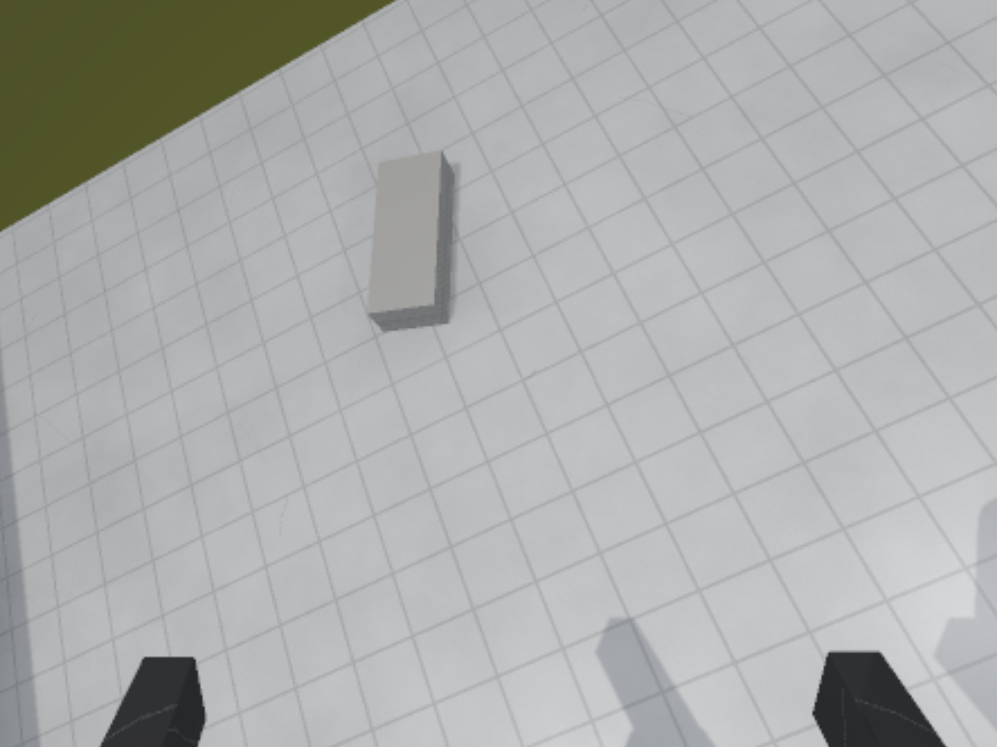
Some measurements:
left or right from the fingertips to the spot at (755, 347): right
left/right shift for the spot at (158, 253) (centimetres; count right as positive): -16.2
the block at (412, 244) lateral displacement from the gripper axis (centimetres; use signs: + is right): -2.3
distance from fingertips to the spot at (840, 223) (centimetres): 27.3
